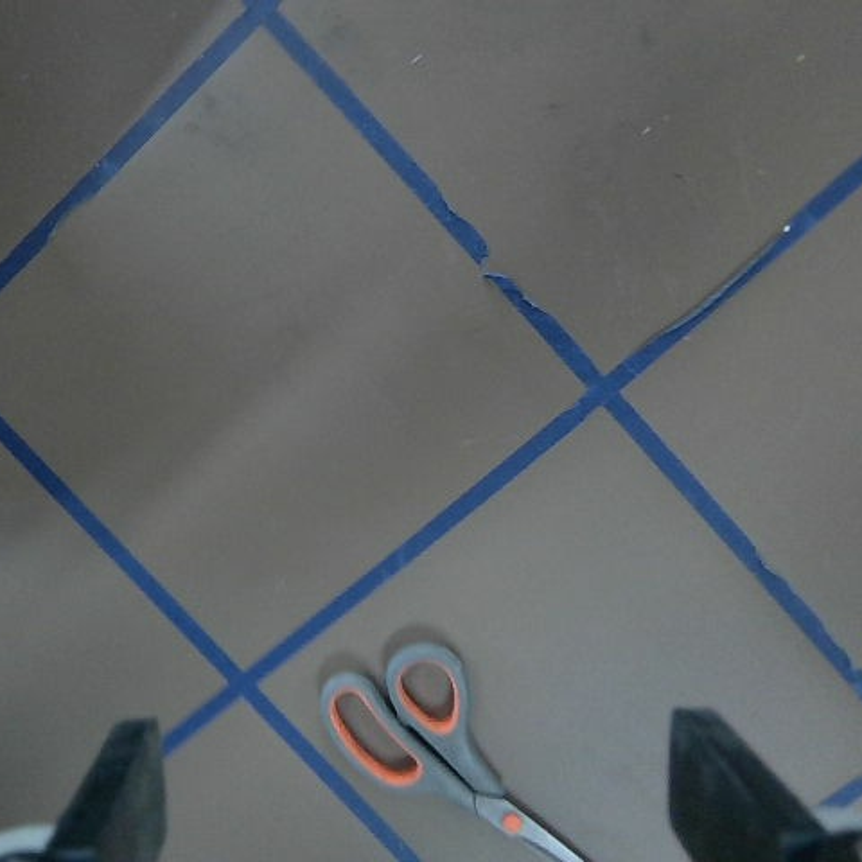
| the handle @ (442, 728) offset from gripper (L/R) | 3.4 centimeters to the right |
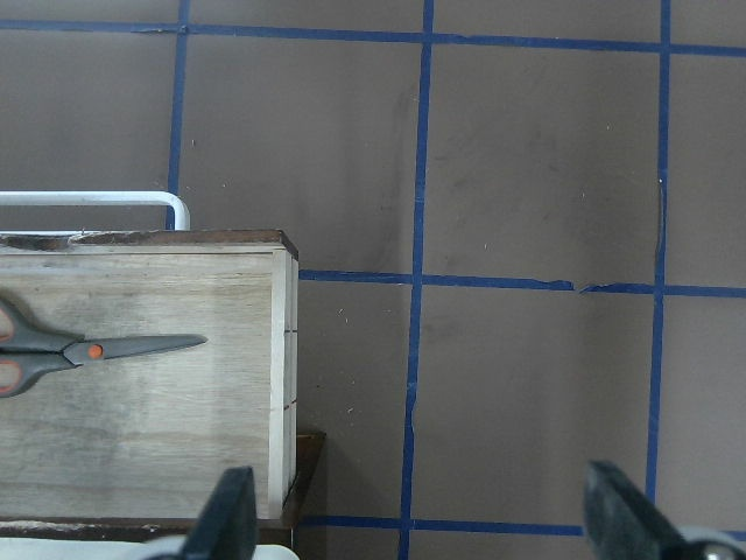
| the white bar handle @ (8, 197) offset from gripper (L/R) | 28.5 centimeters to the left |
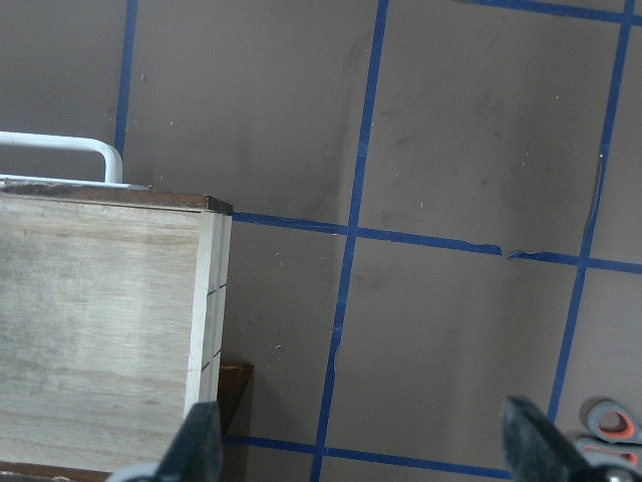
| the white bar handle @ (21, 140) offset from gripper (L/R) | 23.3 centimeters to the left |
